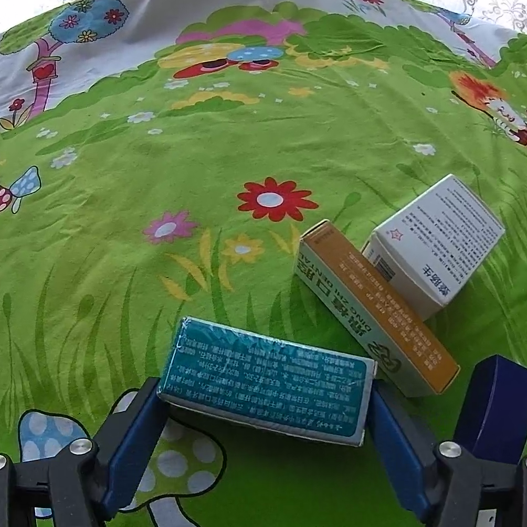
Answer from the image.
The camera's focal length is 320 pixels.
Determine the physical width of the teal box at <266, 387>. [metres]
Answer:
Approximately 0.030m.
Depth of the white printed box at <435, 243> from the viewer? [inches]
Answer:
Approximately 4.4in.
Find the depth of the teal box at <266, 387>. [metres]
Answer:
Approximately 0.101m.
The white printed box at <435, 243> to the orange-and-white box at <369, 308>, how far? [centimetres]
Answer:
Approximately 3.9cm.
